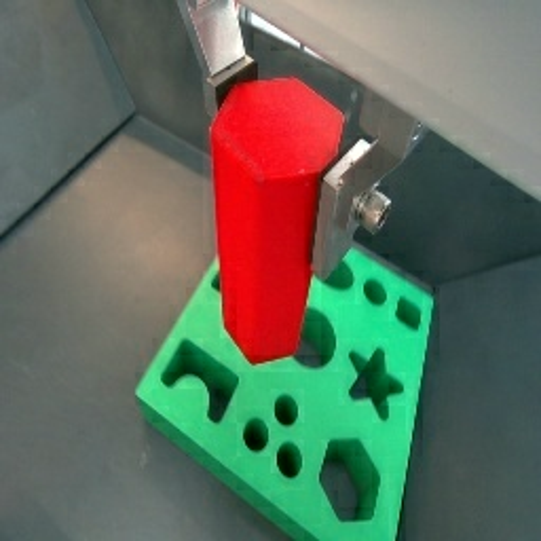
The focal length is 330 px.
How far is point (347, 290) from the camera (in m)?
0.363
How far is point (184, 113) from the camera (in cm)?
49.6
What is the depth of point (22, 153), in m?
0.411
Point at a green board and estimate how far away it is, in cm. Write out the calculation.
Location: (318, 440)
Edge pixels: (150, 367), (415, 409)
Size in pixels = √((415 − 150)² + (409 − 367)²) = 268 px
True size ≈ 24.8 cm
Distance from the camera = focal length × true size ÷ size in pixels = 330 × 24.8 ÷ 268 = 30.5 cm
